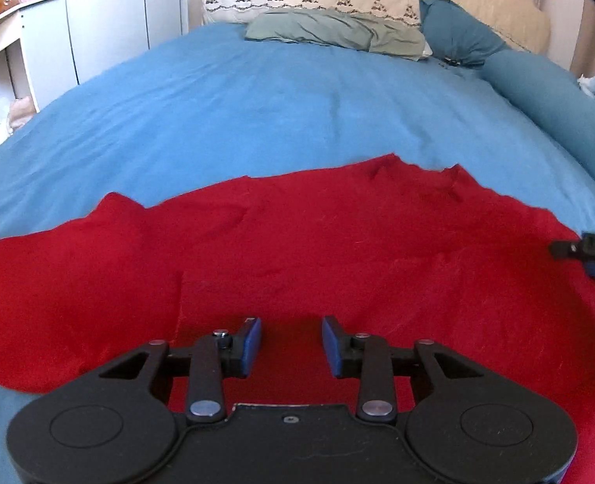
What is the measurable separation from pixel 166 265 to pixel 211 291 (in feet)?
0.125

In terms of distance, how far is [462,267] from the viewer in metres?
0.189

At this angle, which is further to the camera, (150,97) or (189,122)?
(150,97)

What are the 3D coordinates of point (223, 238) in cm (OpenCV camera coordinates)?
(-5.0, -0.3, 19.1)

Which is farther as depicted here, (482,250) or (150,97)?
(150,97)

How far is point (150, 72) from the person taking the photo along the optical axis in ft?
1.586

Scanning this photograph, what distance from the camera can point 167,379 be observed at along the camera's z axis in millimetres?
84

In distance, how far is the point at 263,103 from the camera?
37.0 centimetres

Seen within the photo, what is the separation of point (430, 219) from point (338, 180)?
8.6 cm

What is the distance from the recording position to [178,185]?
0.236m

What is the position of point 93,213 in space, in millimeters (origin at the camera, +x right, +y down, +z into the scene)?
(-168, -26, 196)

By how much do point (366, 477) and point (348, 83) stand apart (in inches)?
21.80

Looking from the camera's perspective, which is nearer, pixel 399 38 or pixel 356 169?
pixel 356 169

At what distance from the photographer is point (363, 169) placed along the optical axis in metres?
0.262

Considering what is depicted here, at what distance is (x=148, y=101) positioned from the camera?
37.0cm

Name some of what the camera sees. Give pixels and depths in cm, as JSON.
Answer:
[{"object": "red garment", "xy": [334, 253], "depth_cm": 19.1}, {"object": "blue bedcover", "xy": [255, 116], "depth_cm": 33.7}]

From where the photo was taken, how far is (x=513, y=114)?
1.832 feet

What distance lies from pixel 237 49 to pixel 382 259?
2.366ft
